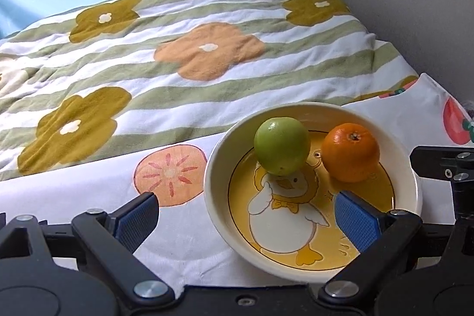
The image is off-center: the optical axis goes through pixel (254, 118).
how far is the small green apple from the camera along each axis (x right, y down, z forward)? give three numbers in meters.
(0.032, 0.014, 0.287)
